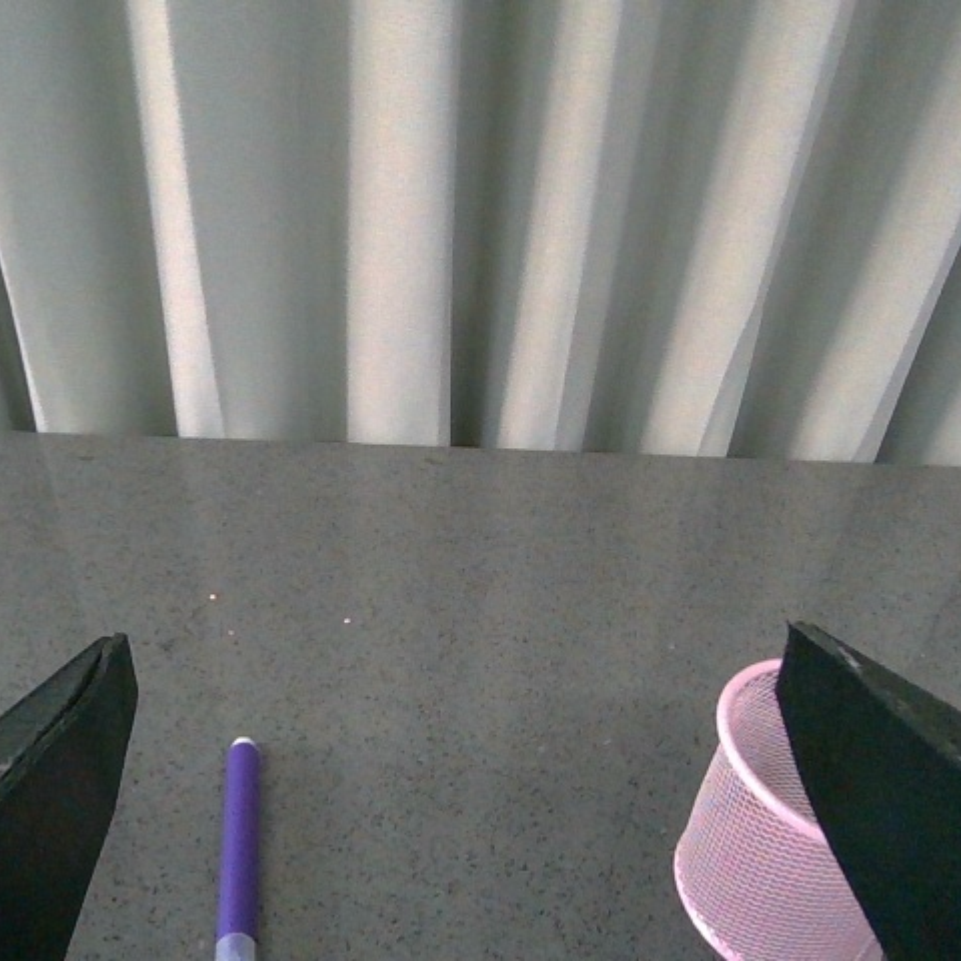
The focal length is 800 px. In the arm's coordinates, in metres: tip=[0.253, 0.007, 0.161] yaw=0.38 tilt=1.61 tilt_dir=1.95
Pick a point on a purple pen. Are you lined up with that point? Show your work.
Purple pen: at (237, 909)
Where the gripper would land if it went straight down: below the image
Offset right in the image ≈ -0.057 m
Offset up in the image ≈ 0.126 m
Image right, in the arm's axes = (cos(yaw), sin(yaw)) = (cos(0.38), sin(0.38)) = (0.929, 0.371)
Image up, in the arm's axes = (-sin(yaw), cos(yaw)) = (-0.371, 0.929)
Move = offset right * image right + offset up * image up = -0.057 * (0.929, 0.371) + 0.126 * (-0.371, 0.929) = (-0.100, 0.096) m
Goal = tip + move = (0.253, 0.007) + (-0.100, 0.096) = (0.153, 0.103) m
Length of the move = sqrt((-0.100)^2 + 0.096^2) = 0.139 m
Lined up (within 0.02 m)? 0.139 >= 0.02, so no
